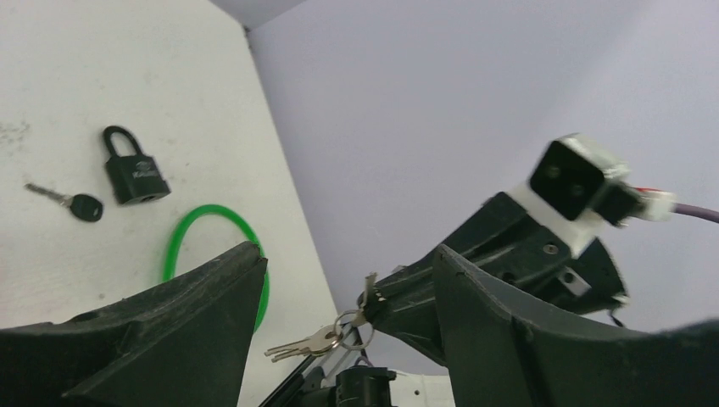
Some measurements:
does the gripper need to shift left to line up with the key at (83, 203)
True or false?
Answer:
true
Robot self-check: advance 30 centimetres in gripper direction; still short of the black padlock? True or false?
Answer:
false
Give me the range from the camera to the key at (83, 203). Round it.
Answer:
34 centimetres
